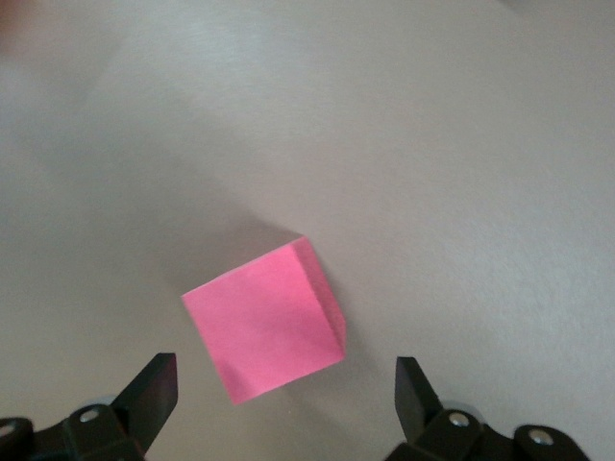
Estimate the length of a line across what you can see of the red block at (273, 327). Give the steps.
Real size ≈ 5.9 cm
Edges: (243, 265), (298, 378)
Size in pixels = √((298 − 243)² + (378 − 265)²) = 126 px
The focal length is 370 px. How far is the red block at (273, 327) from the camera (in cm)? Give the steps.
Depth = focal length × real size ÷ size in pixels = 370 × 5.9 ÷ 126 = 17.3 cm
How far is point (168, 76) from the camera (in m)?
0.230
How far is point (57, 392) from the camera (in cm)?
24.9
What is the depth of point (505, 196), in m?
0.218
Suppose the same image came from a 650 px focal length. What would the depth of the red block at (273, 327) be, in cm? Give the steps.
Depth = focal length × real size ÷ size in pixels = 650 × 5.9 ÷ 126 = 30.4 cm
